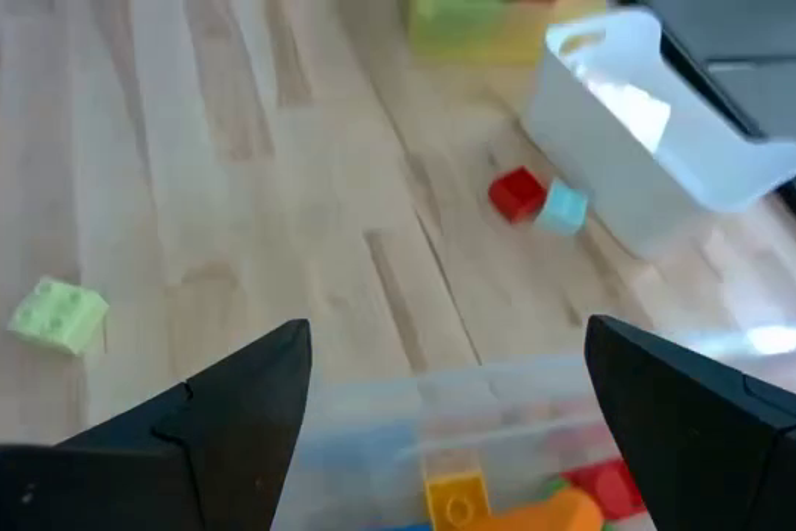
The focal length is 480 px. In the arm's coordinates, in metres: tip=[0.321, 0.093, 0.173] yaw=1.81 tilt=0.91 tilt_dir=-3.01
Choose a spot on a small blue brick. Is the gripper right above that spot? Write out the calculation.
Small blue brick: pixel (562, 214)
Where the gripper would land: (389, 468)
Offset right in the image ~ 0.124 m
Offset up in the image ~ 0.181 m
Image right, in the arm's axes = (cos(yaw), sin(yaw)) = (cos(1.81), sin(1.81)) = (-0.237, 0.972)
Image up, in the arm's axes = (-sin(yaw), cos(yaw)) = (-0.972, -0.237)
Move = offset right * image right + offset up * image up = 0.124 * (-0.237, 0.972) + 0.181 * (-0.972, -0.237) = (-0.205, 0.078) m
Target = tip + move = (0.321, 0.093) + (-0.205, 0.078) = (0.116, 0.171) m
Length of the move = sqrt((-0.205)**2 + 0.078**2) = 0.219 m
Lined up (within 0.02 m)? 0.219 >= 0.02, so no
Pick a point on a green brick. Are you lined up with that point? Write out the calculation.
Green brick: pixel (58, 316)
Where the gripper would land: (389, 468)
Offset right in the image ~ -0.183 m
Offset up in the image ~ 0.066 m
Image right, in the arm's axes = (cos(yaw), sin(yaw)) = (cos(1.81), sin(1.81)) = (-0.237, 0.972)
Image up, in the arm's axes = (-sin(yaw), cos(yaw)) = (-0.972, -0.237)
Move = offset right * image right + offset up * image up = -0.183 * (-0.237, 0.972) + 0.066 * (-0.972, -0.237) = (-0.021, -0.194) m
Target = tip + move = (0.321, 0.093) + (-0.021, -0.194) = (0.300, -0.101) m
Length of the move = sqrt((-0.021)**2 + (-0.194)**2) = 0.195 m
Lined up (within 0.02 m)? 0.195 >= 0.02, so no
